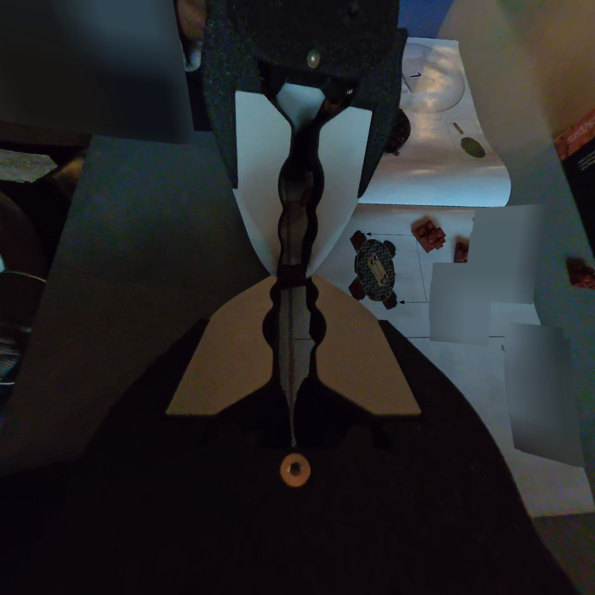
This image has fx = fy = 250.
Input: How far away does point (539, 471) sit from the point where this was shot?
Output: That's 142mm.
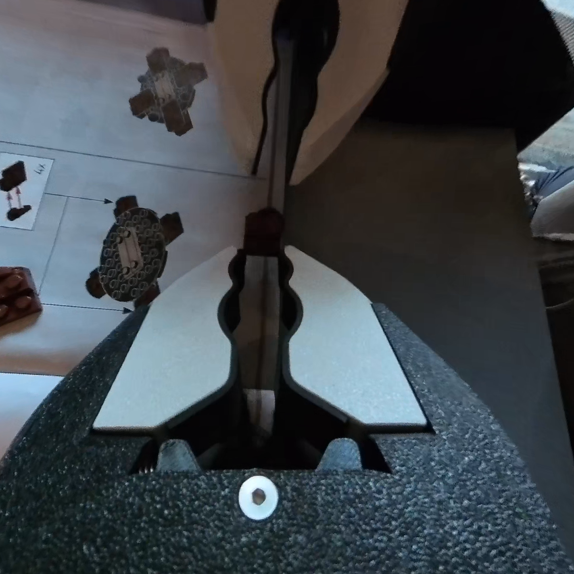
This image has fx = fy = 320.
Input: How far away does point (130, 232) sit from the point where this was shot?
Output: That's 140mm.
